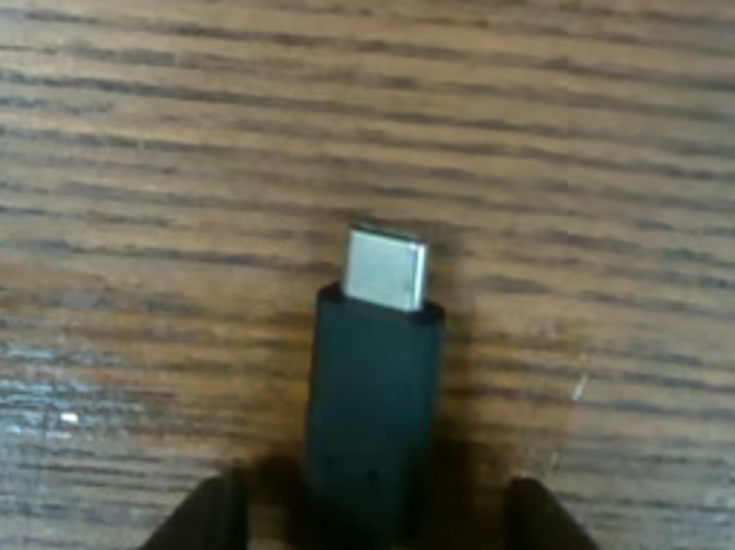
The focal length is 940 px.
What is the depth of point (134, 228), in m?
0.090
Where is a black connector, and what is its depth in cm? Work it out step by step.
Position in the image: (379, 323)
Opposite edges: (307, 459), (427, 469)
Size in the image = √((427 − 307)² + (469 − 459)²) = 120 px
Real size ≈ 1.2 cm
Distance from the camera = focal length × real size / size in the image = 940 × 1.2 / 120 = 9.4 cm
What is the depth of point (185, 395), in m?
0.094
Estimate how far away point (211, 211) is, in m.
0.090
